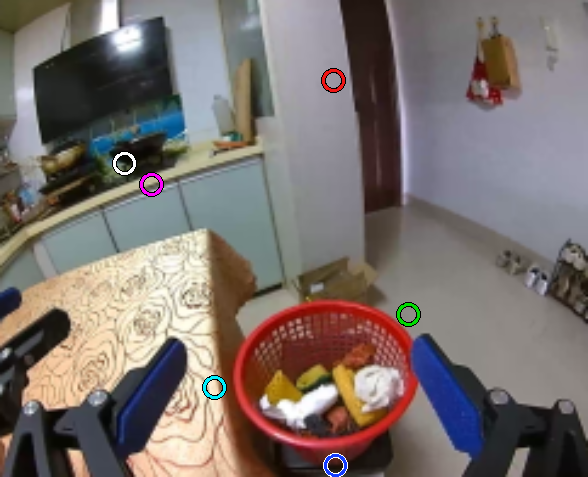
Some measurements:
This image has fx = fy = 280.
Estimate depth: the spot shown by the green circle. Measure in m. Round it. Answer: 1.19 m.
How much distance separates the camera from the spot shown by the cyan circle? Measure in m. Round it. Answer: 0.26 m.
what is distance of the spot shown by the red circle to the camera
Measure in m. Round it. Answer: 0.91 m.
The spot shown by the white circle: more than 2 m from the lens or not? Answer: No.
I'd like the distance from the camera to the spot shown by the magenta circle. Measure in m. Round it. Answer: 1.04 m.
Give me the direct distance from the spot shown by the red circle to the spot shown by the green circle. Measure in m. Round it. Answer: 1.05 m.
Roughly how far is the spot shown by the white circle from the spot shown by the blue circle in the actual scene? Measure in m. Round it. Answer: 1.46 m.
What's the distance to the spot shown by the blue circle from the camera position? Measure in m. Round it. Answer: 0.30 m.
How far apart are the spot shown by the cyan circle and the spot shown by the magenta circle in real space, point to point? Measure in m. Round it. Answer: 1.02 m.
